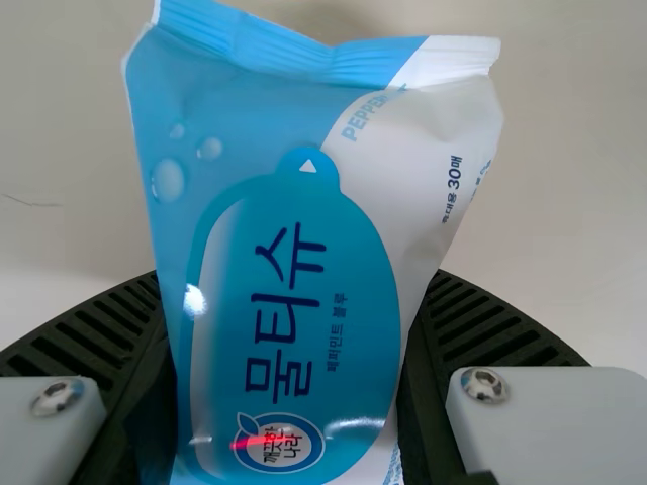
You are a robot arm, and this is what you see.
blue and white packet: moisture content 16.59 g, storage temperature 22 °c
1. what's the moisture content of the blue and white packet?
16.59 g
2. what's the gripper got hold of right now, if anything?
it looks like it's holding a blue and white pack of wet wipes between its jaws.
3. Which of the two, point (590,194) or point (320,403), is further from the camera?
Point (590,194) lies farther out.
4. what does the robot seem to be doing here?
it seems to be picking up or moving a soft packaged item.
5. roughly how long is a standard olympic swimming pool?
50 metres
6. I want to know how far the wet wipes pack @ (293,212) is from the camera. Answer in mm.
Close to 78 millimetres.
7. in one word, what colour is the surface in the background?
white
